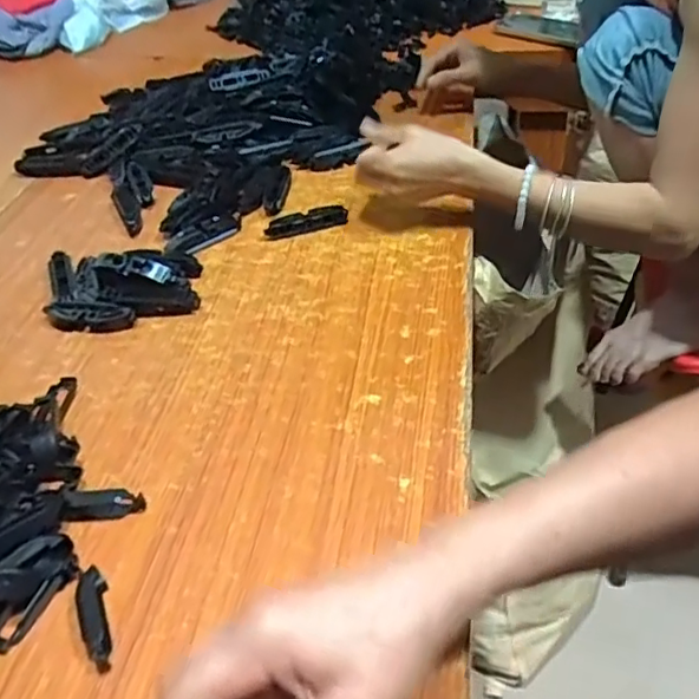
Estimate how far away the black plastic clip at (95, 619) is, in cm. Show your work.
Edge pixels: (90, 566), (99, 672)
Actual size ≈ 5.8 cm
Size in pixels = sqrt((99 - 90)^2 + (672 - 566)^2) = 106 px
Focal length ≈ 680 px
Distance from the camera = focal length * actual size / size in pixels = 680 * 5.8 / 106 = 37.2 cm
